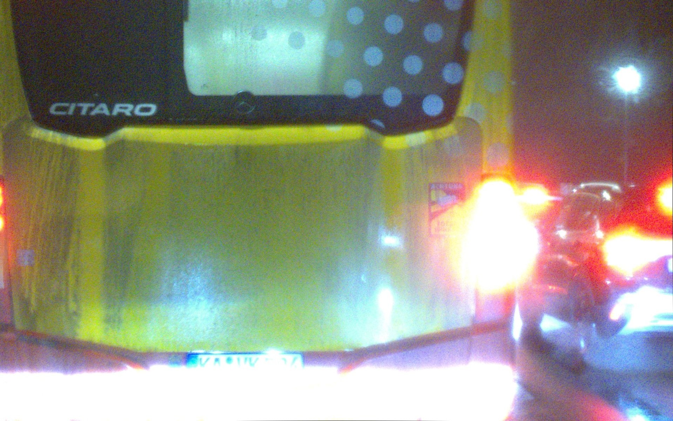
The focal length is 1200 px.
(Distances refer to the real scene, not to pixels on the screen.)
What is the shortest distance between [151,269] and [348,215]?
91 centimetres

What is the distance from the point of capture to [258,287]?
17.6ft

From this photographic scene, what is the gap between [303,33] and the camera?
5.37 metres

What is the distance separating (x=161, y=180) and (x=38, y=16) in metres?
0.91

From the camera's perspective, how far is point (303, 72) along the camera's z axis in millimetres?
5379

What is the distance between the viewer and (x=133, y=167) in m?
5.35

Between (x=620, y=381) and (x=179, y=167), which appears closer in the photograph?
(x=179, y=167)

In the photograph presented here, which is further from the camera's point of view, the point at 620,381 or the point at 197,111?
the point at 620,381

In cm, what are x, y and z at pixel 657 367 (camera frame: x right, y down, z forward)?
(268, 133, 995)

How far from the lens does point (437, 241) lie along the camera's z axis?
5391 mm

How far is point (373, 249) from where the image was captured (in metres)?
5.36

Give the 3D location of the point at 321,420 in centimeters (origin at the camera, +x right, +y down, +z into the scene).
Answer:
(-6, 96, 539)

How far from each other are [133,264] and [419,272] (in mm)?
1274

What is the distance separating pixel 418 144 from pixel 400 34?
503 millimetres

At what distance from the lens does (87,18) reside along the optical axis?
5353 mm

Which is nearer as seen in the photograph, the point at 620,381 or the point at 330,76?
the point at 330,76

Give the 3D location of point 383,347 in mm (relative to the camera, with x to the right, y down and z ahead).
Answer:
(221, 628, 5384)

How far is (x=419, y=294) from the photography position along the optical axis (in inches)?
212

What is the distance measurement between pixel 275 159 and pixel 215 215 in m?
0.37

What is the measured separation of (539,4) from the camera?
540cm

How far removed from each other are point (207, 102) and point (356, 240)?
0.90 m
